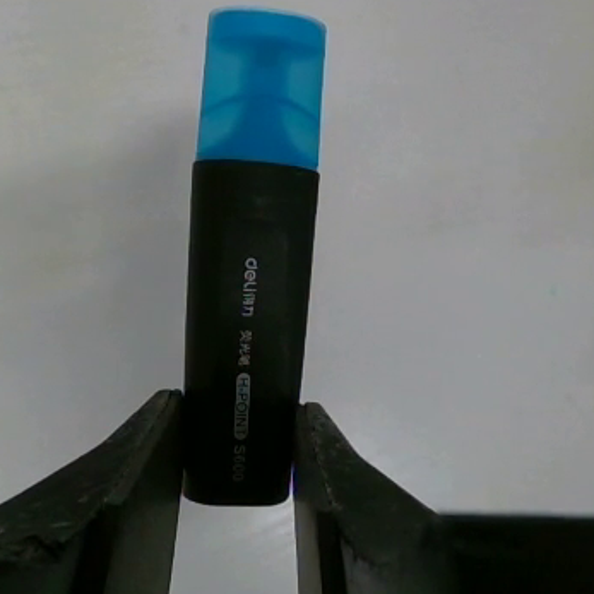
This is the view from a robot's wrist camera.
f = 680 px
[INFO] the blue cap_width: 2.5 cm.
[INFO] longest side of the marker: 10.4 cm.
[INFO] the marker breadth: 2.5 cm.
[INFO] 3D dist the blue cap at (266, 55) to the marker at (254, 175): 2.5 cm.
